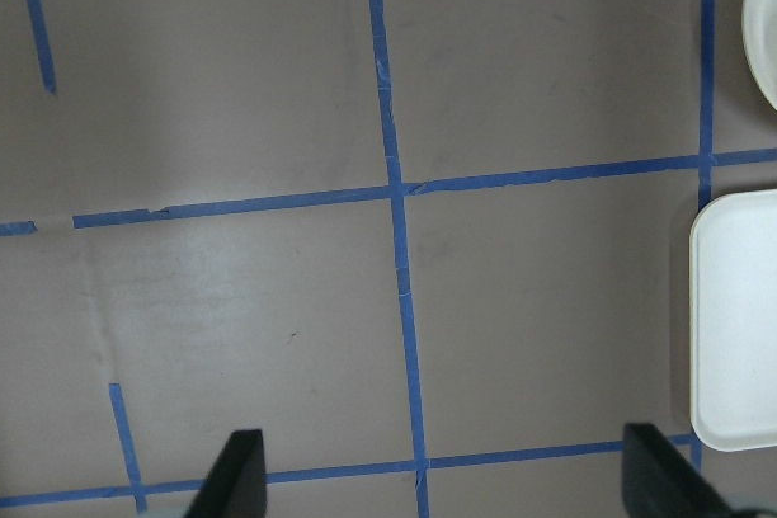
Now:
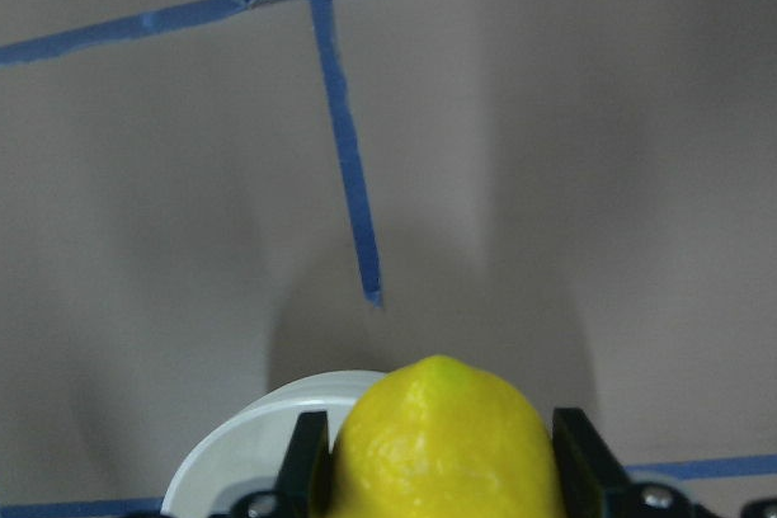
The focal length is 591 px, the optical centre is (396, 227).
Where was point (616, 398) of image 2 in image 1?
[203, 159]
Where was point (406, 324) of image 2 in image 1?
[73, 109]
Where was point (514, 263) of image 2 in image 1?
[137, 70]
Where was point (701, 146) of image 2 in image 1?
[238, 2]
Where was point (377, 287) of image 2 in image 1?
[54, 83]
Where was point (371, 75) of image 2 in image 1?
out of view
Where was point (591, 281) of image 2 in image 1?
[183, 83]
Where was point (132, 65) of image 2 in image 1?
out of view
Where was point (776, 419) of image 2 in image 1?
[295, 174]
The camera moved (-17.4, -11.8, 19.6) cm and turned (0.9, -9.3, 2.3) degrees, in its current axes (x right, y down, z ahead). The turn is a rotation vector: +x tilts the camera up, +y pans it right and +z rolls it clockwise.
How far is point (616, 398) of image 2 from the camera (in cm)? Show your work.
Match in image 1: (203, 159)
Lens distortion: small
Without the rotation = (203, 159) rotated by (-0.9, 9.3, -2.3) degrees = (303, 176)
Parallax in x = 303 - 616 = -313 px
Pixels from centre = 303 - 396 = -93 px
Depth = (focal length * move right - pixels from centre * move ahead) / parallax = (591 * (-17.4) - (-93) * 19.6) / (-313) = (-10283.4 - (-1822.8)) / (-313) = -8460.6 / (-313) = 27.0 cm
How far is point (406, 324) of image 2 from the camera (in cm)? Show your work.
Match in image 1: (73, 109)
Lens distortion: small
Without the rotation = (73, 109) rotated by (-0.9, 9.3, -2.3) degrees = (185, 137)
Parallax in x = 185 - 406 = -221 px
Pixels from centre = 185 - 396 = -211 px
Depth = (focal length * move right - pixels from centre * move ahead) / parallax = (591 * (-17.4) - (-211) * 19.6) / (-221) = (-10283.4 - (-4135.6)) / (-221) = -6147.8 / (-221) = 27.8 cm
